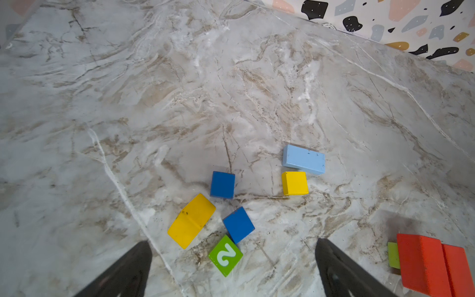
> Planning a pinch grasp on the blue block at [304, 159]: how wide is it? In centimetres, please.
3.1 cm
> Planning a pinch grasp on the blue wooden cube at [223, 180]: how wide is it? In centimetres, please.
2.9 cm
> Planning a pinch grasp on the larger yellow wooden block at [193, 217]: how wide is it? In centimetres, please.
2.9 cm
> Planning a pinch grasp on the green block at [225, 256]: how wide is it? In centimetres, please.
3.0 cm
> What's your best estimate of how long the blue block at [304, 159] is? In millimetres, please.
65 mm
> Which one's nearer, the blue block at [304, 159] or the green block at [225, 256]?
The green block
